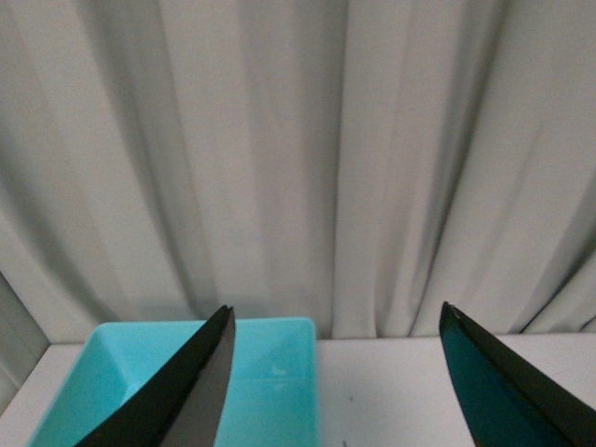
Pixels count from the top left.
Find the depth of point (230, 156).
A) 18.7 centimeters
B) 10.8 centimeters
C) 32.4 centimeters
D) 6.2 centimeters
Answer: C
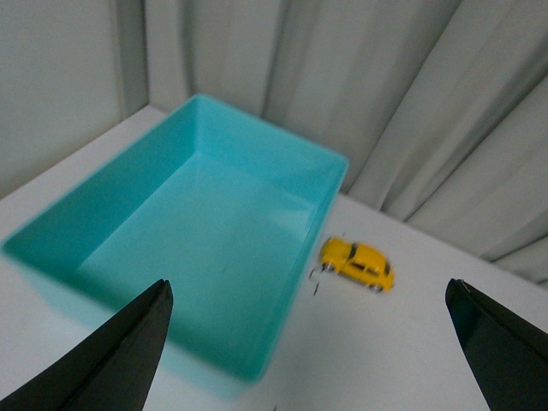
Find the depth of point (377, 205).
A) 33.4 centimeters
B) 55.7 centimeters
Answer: B
